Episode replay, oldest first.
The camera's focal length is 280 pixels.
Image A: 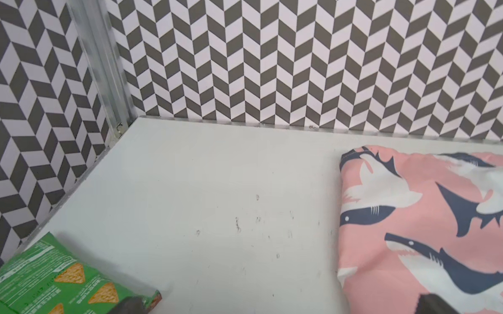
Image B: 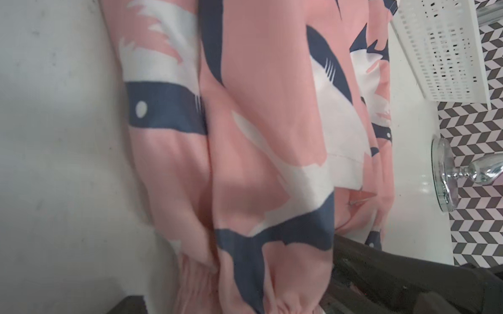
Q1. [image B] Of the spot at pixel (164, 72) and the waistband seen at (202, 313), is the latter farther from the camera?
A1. Yes.

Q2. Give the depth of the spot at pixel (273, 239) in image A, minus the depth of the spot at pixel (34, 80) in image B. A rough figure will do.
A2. 0.22 metres.

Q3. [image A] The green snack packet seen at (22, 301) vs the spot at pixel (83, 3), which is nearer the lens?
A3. The green snack packet seen at (22, 301).

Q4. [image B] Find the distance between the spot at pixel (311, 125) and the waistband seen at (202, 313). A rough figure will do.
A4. 0.08 metres.

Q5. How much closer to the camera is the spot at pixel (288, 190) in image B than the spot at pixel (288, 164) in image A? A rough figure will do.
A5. 0.30 metres.

